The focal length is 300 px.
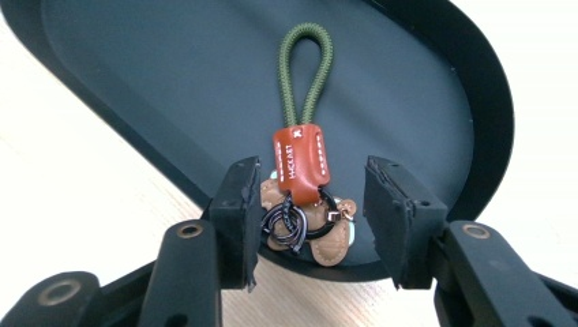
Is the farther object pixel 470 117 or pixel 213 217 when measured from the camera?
pixel 470 117

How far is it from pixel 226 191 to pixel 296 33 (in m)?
0.125

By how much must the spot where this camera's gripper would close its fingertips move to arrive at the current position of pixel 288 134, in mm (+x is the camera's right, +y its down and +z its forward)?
(-9, -21, 39)

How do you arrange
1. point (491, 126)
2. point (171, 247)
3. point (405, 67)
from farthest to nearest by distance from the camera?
1. point (405, 67)
2. point (491, 126)
3. point (171, 247)

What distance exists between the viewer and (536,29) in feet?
0.562

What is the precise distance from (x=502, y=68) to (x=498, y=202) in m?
0.069

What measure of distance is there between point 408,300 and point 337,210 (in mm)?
58

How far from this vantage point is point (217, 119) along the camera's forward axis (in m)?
0.170

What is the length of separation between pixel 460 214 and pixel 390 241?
0.262 ft

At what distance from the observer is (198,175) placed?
6.50 inches

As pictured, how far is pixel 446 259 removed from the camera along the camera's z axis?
6.7cm

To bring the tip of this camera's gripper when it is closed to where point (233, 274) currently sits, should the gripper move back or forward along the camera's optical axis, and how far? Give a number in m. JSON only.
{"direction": "back", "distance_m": 0.038}

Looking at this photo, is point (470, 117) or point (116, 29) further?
point (116, 29)

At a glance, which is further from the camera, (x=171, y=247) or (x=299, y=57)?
(x=299, y=57)

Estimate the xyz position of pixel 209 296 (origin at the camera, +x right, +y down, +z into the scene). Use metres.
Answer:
(-0.014, 0.023, 0.050)

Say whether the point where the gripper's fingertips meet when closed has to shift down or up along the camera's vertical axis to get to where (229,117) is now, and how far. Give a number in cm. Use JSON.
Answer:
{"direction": "up", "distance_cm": 3.3}

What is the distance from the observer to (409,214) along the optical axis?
0.073 meters

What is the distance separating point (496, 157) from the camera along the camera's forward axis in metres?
0.138

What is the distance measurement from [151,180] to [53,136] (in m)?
0.067

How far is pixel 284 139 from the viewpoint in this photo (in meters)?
0.152

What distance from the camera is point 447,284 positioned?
6.7cm

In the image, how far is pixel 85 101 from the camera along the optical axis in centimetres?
17.6

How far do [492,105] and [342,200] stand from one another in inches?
3.45

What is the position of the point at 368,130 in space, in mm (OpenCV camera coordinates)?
(44, -18, 164)

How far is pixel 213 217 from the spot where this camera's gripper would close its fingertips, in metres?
0.049

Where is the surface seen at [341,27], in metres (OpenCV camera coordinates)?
(0.031, -0.080, 0.175)

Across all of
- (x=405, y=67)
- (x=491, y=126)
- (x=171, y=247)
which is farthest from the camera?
(x=405, y=67)
